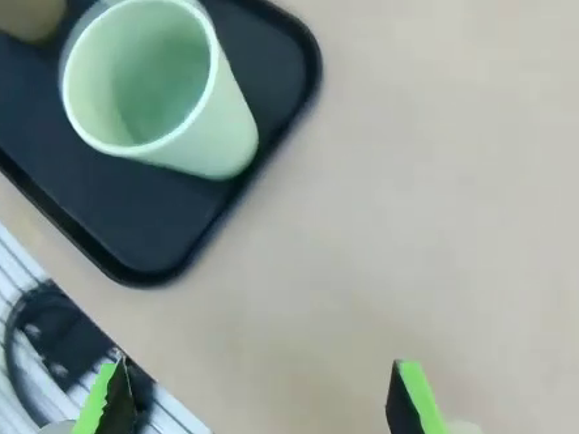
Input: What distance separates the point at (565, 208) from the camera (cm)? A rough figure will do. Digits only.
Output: 35
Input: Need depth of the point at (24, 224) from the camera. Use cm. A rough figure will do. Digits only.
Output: 41
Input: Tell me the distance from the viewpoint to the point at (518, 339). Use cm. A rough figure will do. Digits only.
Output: 34
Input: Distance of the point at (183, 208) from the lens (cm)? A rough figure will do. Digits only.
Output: 38
